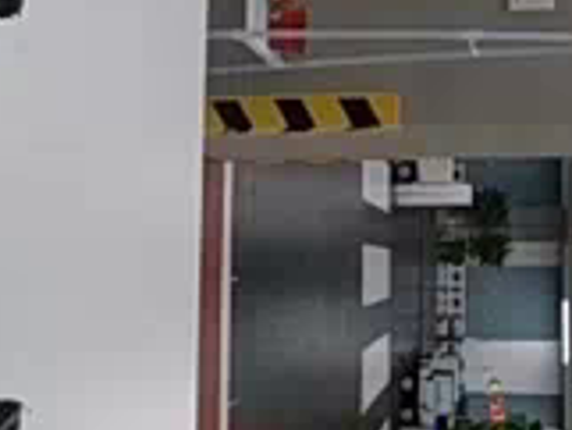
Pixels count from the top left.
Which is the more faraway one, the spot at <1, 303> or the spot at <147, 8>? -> the spot at <147, 8>
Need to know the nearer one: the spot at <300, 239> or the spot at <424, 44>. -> the spot at <424, 44>
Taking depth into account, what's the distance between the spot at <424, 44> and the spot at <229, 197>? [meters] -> 1.39 metres
